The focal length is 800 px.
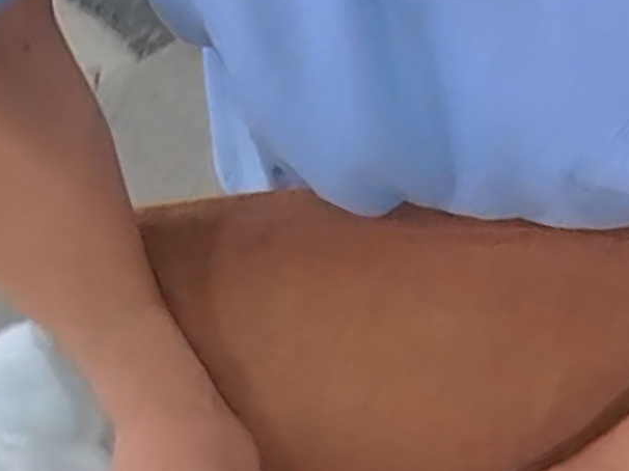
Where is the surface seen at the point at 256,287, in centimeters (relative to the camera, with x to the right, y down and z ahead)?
(-3.0, 2.7, 41.6)

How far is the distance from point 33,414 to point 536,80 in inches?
40.33

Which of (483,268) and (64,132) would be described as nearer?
(64,132)

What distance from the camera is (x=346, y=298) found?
41.0cm

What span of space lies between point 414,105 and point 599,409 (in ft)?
0.812

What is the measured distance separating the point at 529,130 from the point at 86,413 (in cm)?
106.5

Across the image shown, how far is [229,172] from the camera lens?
584mm

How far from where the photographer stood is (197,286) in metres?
0.418

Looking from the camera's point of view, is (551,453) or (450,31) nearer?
(450,31)

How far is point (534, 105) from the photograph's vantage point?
25.8 centimetres

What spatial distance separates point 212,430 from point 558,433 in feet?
0.635

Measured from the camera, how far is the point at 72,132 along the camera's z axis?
1.177ft

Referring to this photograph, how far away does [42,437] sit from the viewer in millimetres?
1084

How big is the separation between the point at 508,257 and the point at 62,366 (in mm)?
926

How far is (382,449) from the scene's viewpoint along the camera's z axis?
0.443 meters

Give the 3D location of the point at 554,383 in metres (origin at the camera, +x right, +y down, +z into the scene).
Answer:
(0.129, 0.080, 0.428)

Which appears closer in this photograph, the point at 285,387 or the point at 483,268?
the point at 483,268

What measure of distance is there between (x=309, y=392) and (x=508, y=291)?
12.0 centimetres

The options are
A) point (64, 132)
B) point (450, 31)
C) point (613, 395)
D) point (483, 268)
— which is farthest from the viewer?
point (613, 395)

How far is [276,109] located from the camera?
0.952 feet

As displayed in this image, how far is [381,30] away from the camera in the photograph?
0.244 metres

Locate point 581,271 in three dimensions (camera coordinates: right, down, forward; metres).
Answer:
(0.130, 0.017, 0.388)

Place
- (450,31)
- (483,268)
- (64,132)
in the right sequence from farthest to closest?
1. (483,268)
2. (64,132)
3. (450,31)
